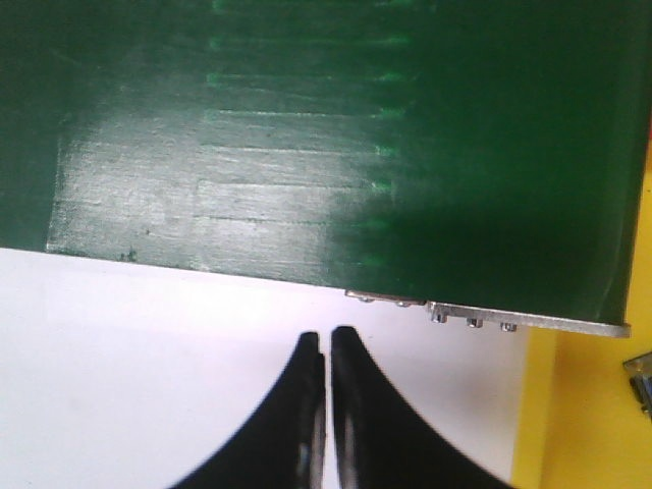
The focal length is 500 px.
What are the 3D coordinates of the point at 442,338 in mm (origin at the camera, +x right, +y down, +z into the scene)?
(65, 57, 271)

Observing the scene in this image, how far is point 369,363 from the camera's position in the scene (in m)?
0.096

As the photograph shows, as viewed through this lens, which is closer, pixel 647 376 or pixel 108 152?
pixel 108 152

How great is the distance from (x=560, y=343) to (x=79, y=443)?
0.271m

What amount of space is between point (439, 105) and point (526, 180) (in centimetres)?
4.5

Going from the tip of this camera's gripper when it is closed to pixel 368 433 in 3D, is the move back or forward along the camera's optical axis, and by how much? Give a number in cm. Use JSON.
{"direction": "back", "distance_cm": 4.4}

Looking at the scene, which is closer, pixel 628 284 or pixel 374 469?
pixel 374 469

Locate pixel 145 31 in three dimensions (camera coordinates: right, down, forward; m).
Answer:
(-0.073, -0.083, 0.208)

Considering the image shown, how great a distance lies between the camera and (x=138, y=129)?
0.689 feet

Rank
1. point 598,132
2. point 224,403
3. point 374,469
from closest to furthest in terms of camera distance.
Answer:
point 374,469 < point 598,132 < point 224,403

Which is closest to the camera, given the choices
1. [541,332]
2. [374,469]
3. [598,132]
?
[374,469]

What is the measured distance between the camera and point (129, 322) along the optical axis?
28.6cm

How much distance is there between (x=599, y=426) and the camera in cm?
26.2

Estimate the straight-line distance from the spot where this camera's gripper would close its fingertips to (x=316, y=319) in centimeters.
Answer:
16.1

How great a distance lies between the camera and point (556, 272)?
198 millimetres

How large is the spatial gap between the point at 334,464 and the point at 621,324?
15.0cm

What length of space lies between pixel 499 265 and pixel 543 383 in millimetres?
77

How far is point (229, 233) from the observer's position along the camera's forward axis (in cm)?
20.8

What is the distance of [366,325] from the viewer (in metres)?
0.274

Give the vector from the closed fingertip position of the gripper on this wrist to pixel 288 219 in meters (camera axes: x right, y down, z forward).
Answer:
(-0.017, -0.037, 0.089)

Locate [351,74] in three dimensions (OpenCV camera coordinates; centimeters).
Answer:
(1.2, -6.3, 20.2)

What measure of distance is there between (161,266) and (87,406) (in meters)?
0.134

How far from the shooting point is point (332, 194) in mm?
204

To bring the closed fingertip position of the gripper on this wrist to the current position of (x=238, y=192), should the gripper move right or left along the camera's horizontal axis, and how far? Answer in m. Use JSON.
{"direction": "left", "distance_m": 0.038}

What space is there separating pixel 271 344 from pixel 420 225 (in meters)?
0.122

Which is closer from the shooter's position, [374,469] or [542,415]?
[374,469]

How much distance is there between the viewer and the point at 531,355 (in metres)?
0.238
